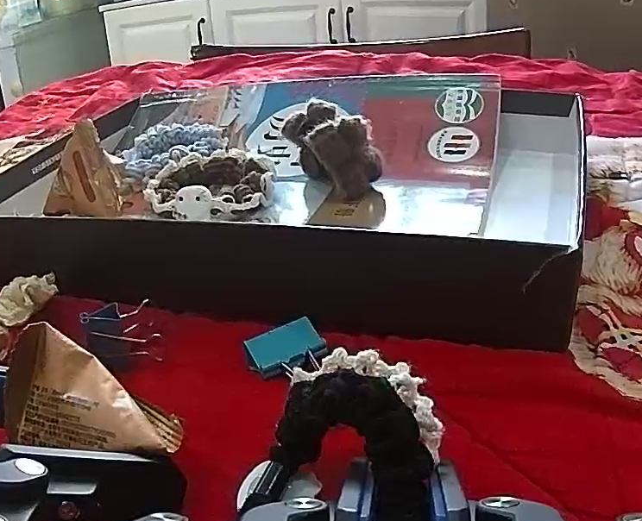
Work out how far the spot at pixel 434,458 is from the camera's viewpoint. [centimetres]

Approx. 13.3 cm.

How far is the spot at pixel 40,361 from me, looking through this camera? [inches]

Approx. 6.6 in.

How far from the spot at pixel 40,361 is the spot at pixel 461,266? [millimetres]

Approx. 134 mm.

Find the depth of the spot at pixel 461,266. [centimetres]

Approx. 20.7 cm.

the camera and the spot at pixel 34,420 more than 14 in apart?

No.

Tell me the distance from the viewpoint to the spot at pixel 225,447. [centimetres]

Approx. 19.1 cm.

